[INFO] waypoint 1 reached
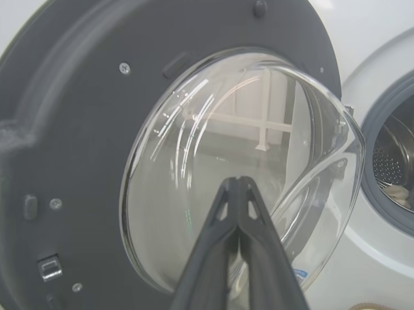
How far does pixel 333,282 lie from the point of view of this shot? 56.1 cm.
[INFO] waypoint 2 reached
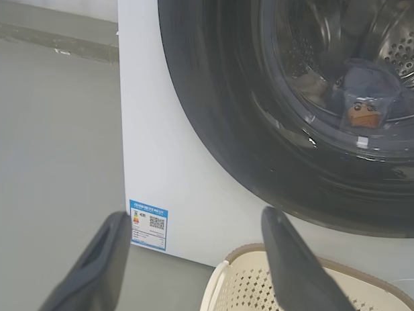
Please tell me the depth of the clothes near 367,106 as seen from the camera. 42.0 cm.
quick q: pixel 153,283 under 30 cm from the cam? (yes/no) No.
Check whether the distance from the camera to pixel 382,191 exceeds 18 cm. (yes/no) Yes.
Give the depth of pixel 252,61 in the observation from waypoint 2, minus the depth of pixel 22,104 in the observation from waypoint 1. 19.0 cm.
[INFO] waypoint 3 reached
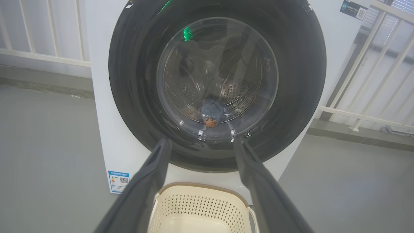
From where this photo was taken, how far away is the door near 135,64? 33.1 cm.
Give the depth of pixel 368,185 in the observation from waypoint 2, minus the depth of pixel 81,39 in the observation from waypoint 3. -51.1 cm.
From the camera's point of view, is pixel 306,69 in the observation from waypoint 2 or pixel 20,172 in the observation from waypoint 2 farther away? Pixel 20,172 in the observation from waypoint 2.
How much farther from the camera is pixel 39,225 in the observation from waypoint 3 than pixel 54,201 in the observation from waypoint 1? 25.6 cm.
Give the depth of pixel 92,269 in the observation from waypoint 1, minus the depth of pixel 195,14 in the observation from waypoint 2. -9.8 cm.
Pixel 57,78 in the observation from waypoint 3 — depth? 99.9 cm.
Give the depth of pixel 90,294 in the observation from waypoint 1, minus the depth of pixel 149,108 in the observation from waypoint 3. -17.6 cm.
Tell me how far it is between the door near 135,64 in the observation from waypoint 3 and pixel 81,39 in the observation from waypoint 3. 85.4 cm.
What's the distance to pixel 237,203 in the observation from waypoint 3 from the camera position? 50.5 cm.
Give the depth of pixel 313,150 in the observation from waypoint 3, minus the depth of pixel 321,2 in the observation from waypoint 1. 67.4 cm.
